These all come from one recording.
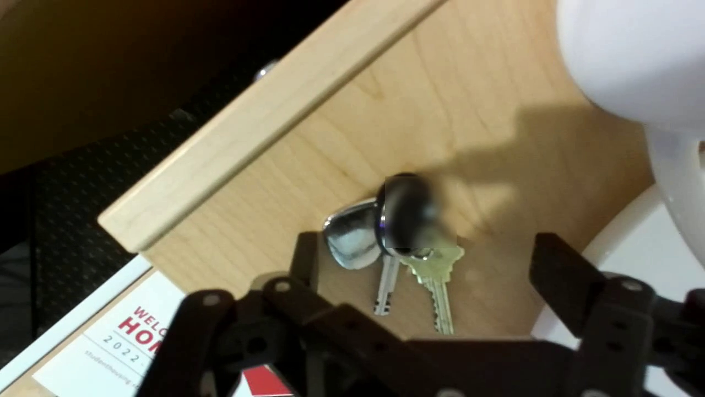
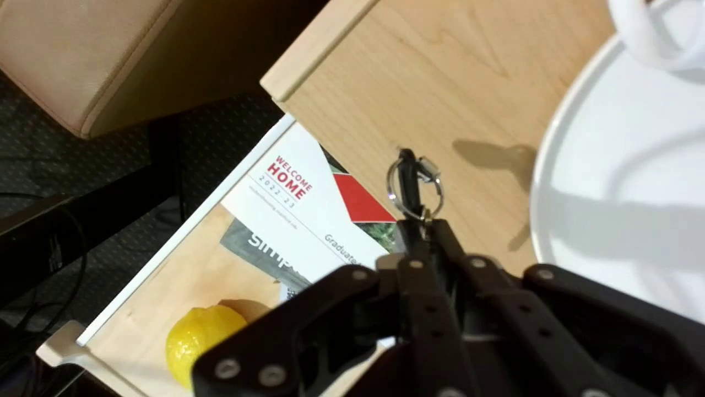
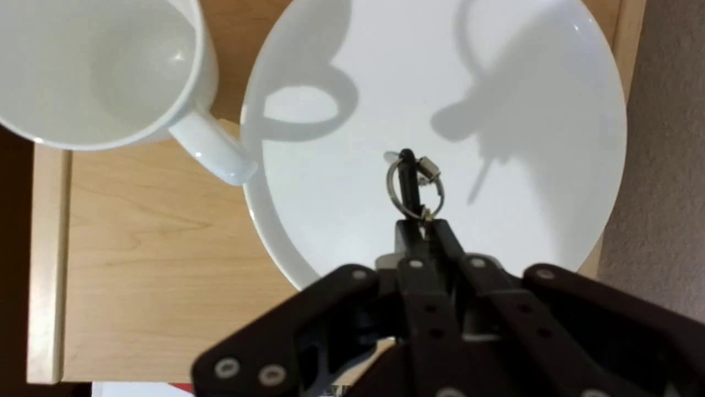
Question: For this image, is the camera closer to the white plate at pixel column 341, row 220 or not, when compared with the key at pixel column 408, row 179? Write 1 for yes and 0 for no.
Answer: 0

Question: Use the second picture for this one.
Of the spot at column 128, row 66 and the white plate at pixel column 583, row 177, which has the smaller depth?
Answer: white plate at pixel column 583, row 177

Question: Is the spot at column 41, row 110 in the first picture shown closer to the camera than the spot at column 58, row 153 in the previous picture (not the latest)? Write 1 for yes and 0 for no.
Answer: 1

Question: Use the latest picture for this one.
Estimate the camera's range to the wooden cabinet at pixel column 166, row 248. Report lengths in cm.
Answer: 25.9

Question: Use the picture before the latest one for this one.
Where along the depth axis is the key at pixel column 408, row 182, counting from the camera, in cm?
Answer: 16.9

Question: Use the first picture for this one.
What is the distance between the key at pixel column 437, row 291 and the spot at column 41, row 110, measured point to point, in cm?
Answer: 28.3

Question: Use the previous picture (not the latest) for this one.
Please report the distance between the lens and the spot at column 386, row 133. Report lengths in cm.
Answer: 25.7

